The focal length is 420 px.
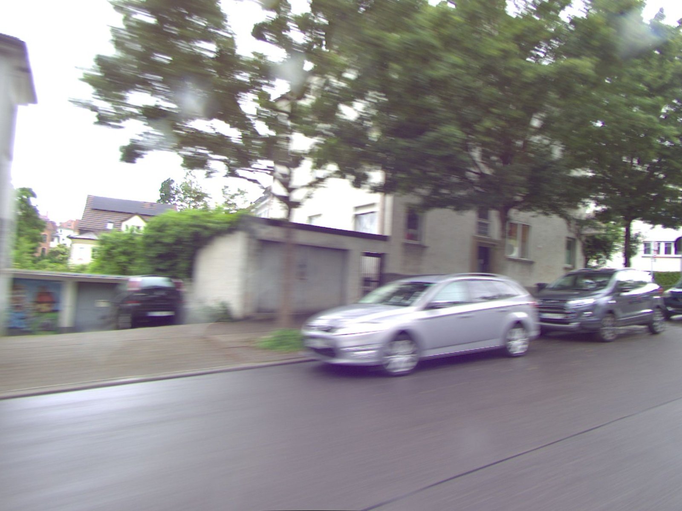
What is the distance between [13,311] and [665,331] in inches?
806

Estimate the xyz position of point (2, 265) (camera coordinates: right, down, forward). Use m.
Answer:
(-8.62, 0.25, 10.21)

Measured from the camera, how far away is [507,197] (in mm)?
12315

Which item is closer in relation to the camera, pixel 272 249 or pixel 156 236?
pixel 272 249

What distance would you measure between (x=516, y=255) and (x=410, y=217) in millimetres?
4796

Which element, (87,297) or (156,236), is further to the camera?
(87,297)

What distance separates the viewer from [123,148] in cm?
767

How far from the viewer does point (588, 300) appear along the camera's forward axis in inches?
386

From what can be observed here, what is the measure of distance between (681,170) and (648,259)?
25670 mm

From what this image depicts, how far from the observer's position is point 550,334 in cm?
1025

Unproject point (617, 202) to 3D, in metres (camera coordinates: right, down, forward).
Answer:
(9.36, -1.75, 14.83)

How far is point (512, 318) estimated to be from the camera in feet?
26.2

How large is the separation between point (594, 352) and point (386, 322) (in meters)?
4.26

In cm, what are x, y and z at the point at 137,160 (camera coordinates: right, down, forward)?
(-416, -186, 838)

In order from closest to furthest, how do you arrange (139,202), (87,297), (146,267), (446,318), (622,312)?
(446,318), (622,312), (146,267), (87,297), (139,202)

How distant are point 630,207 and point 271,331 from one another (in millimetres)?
15034

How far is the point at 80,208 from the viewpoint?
154 ft

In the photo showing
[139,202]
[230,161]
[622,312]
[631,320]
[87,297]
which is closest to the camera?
[230,161]

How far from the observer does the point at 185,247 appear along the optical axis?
545 inches

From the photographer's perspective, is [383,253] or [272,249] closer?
[272,249]

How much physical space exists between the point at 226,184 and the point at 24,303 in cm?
1554

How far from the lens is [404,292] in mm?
8444

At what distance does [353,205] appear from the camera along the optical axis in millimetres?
16425
